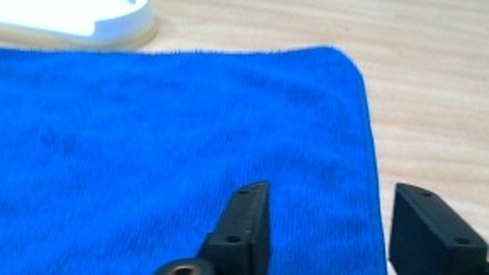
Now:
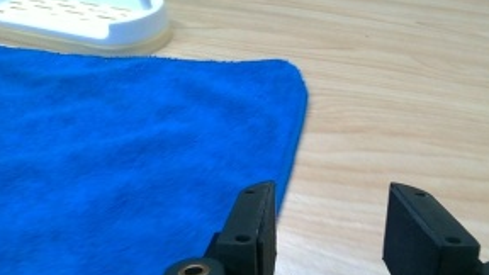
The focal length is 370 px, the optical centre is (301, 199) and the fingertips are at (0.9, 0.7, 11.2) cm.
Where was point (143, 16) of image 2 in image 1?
[128, 12]
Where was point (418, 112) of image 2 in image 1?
[396, 100]
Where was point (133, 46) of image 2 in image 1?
[120, 41]
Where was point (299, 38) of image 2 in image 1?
[282, 31]
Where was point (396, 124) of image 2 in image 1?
[374, 112]
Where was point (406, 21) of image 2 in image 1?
[385, 14]
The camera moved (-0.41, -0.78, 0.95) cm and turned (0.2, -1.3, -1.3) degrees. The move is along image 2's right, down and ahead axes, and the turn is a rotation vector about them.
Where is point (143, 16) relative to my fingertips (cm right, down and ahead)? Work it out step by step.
Match in image 1: (128, 12)
Lens distortion: small
Without the rotation = (128, 12) rotated by (-0.2, 1.3, 1.3) degrees = (143, 12)
Shift in y = 12 − 16 = -4 px, too small to triangulate
Depth by eye ≈ 25.8 cm
Right of the camera ≈ -11.1 cm
Down from the camera ≈ -12.9 cm
Offset = (right, down, depth) − fingertips = (-11.1, -12.9, 25.8) − (0.9, 0.7, 11.2) = (-12.0, -13.6, 14.6) cm
Would the fingertips close on that exact spot? no
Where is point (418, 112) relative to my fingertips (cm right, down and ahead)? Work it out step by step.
Match in image 1: (396, 100)
Lens distortion: small
Without the rotation = (396, 100) rotated by (-0.2, 1.3, 1.3) degrees = (407, 103)
Shift in x = 407 − 418 = -11 px
Pixels from centre = 407 − 301 = 106 px
Depth = (focal length × move right − pixels from centre × move ahead) / shift = (370 × (-0.41) − 106 × 0.95) / (-11) = (-151.7 − 100.7) / (-11) = -252.4 / (-11) = 22.9 cm
Right of the camera = (x − centre x) × depth / focal length = (418 − 301) × 22.9 / 370 = 7.2 cm
Down from the camera = (y − centre y) × depth / focal length = (112 − 199) × 22.9 / 370 = -5.4 cm
Offset = (right, down, depth) − fingertips = (7.2, -5.4, 22.9) − (0.9, 0.7, 11.2) = (6.3, -6.1, 11.7) cm
Would the fingertips close on that exact spot? no
